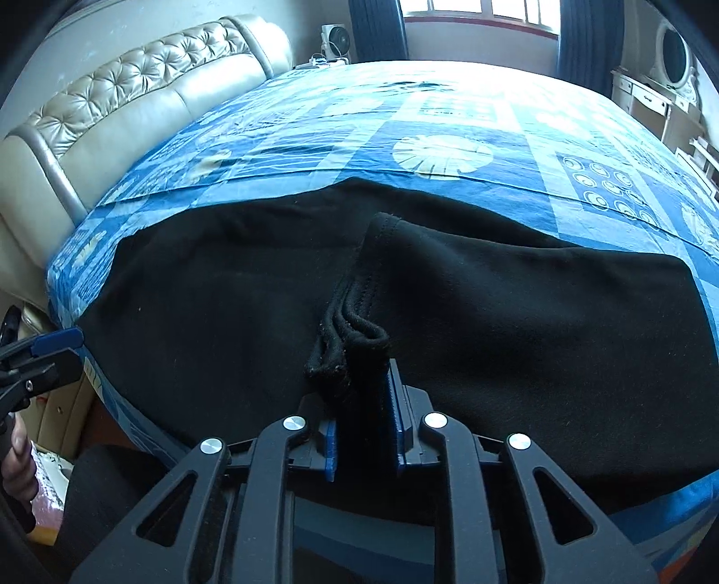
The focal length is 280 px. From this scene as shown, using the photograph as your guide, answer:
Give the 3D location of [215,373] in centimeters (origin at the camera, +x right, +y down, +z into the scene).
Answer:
(-8.7, 4.3, 14.4)

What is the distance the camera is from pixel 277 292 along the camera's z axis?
0.570 feet

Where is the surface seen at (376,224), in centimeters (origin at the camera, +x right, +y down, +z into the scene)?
(0.9, -4.7, 16.3)

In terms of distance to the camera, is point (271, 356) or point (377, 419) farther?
point (271, 356)

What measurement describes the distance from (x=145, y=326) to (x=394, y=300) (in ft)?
0.646

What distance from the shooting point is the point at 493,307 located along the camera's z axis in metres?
0.128

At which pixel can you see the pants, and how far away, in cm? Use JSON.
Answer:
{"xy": [516, 324], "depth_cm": 12.2}

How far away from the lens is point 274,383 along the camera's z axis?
0.454 feet

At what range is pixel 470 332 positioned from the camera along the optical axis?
12.5 centimetres

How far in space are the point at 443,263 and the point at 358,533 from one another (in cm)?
14.4

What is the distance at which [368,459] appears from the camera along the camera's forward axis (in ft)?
0.351

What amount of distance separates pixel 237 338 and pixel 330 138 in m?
0.330

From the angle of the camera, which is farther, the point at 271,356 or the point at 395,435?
the point at 271,356

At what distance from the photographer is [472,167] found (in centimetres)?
25.5

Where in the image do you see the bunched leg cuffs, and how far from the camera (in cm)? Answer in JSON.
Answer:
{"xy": [354, 347], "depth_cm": 10.5}

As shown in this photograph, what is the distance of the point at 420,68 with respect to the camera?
2.473 feet

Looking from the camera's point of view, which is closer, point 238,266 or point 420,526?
point 420,526

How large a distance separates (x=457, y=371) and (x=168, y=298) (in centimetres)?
21.8

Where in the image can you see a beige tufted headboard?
[135,95]

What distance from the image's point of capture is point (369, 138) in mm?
333
